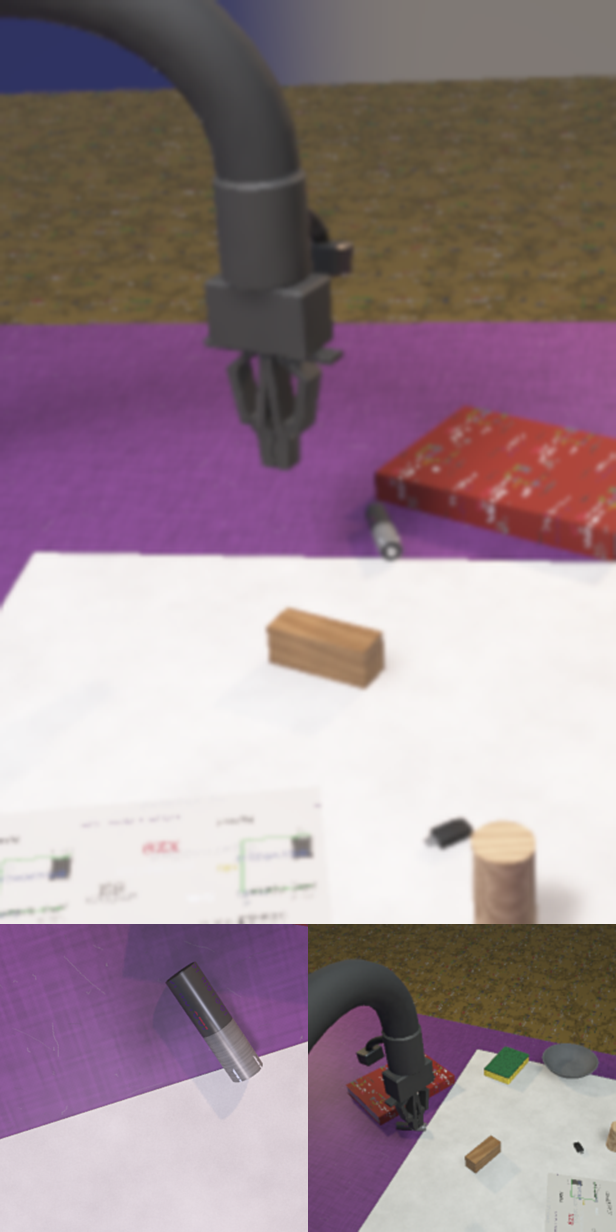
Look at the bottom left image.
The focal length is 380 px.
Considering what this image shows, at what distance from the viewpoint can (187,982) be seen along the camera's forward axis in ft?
0.611

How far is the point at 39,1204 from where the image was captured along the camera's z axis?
0.228 metres

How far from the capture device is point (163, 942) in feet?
0.651

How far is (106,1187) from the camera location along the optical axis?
0.230 m

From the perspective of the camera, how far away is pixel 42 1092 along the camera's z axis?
0.212 m

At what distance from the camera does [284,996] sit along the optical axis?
21.2 cm

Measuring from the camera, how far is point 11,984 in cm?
19.6

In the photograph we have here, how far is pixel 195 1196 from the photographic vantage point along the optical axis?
0.236 meters

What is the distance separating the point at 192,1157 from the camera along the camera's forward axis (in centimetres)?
23.0
